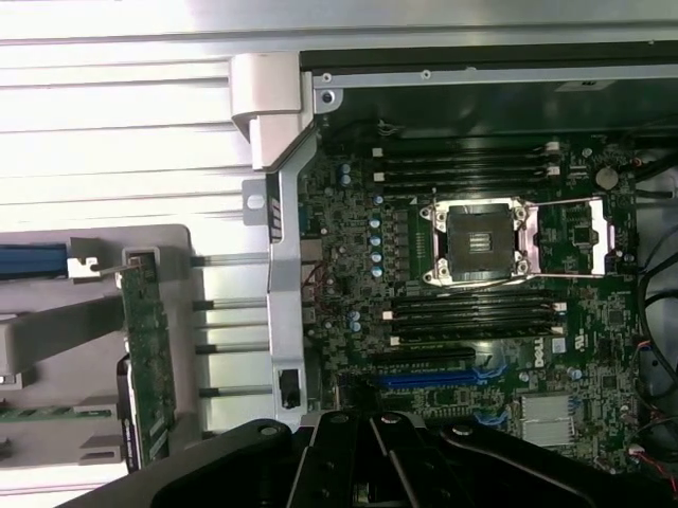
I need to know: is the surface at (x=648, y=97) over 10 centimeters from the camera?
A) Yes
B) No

A

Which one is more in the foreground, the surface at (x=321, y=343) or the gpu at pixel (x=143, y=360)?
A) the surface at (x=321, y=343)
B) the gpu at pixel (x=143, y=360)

B

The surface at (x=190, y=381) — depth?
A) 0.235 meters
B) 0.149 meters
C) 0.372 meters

C

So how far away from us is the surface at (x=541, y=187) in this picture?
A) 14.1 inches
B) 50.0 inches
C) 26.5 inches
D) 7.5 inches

A

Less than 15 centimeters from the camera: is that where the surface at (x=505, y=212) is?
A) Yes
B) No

B

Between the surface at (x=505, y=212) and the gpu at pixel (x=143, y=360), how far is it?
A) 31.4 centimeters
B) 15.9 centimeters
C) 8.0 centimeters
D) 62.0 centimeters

A

